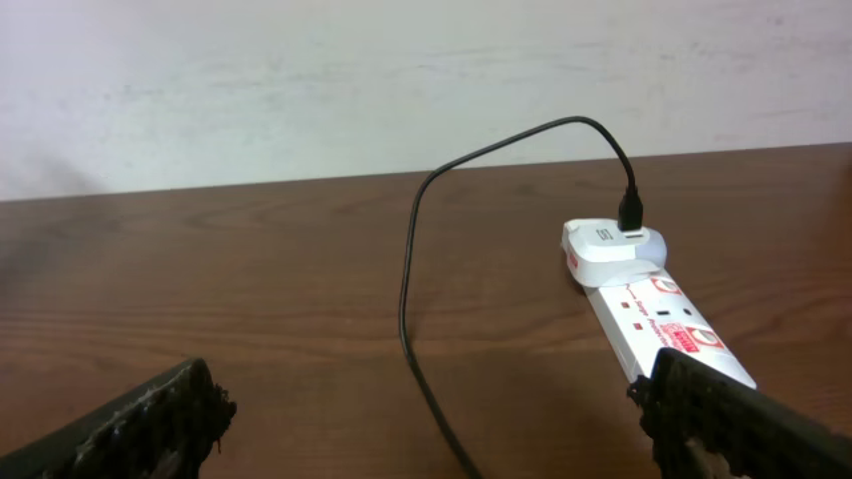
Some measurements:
From the end effector fingertips to the power strip it is 10.3 in.
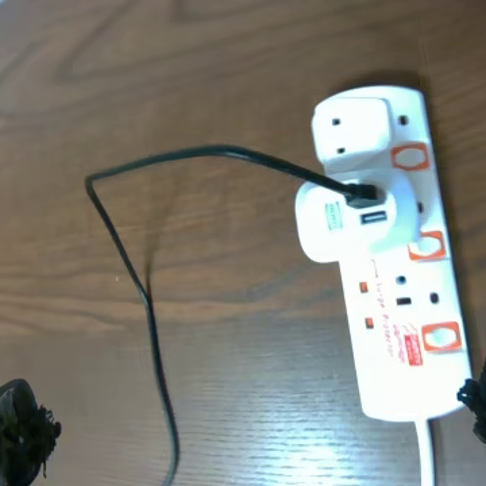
From the end effector fingertips to the narrow white power strip it is 6.9 in.
